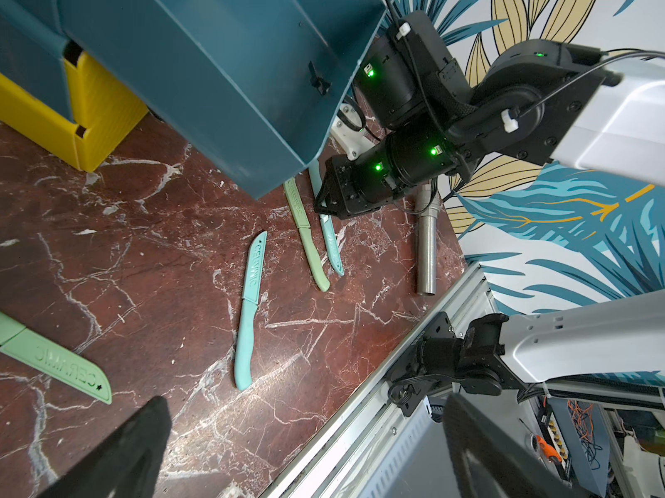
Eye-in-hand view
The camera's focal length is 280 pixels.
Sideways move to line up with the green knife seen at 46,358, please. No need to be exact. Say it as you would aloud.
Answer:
Twenty centimetres left
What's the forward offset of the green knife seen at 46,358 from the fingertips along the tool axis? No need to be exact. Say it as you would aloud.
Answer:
Ten centimetres
